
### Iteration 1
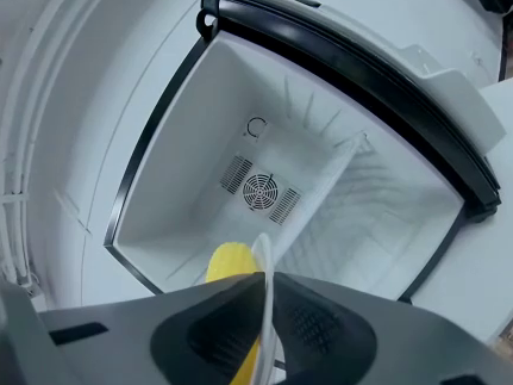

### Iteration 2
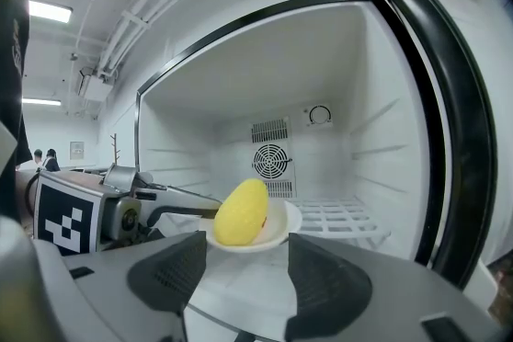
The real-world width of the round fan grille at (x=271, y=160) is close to 8.2 cm.
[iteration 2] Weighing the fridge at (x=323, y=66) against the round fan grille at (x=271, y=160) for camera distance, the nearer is the fridge.
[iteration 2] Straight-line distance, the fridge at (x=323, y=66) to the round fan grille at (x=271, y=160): 21.1 cm.
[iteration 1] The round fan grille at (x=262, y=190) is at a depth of 40.9 cm.
